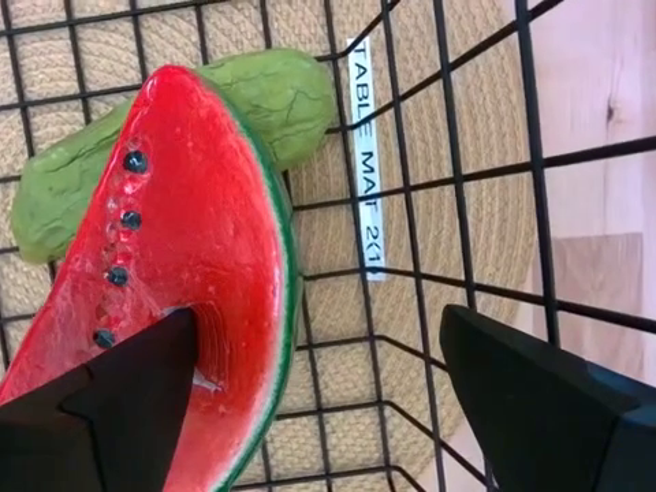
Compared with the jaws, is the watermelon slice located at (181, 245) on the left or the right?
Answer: left
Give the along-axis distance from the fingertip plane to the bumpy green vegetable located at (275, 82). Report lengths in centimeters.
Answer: around 5.0 cm
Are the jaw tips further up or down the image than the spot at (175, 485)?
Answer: up
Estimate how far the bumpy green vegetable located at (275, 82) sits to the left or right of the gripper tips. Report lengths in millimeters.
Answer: 11 mm left
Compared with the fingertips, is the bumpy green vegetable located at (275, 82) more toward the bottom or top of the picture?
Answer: top
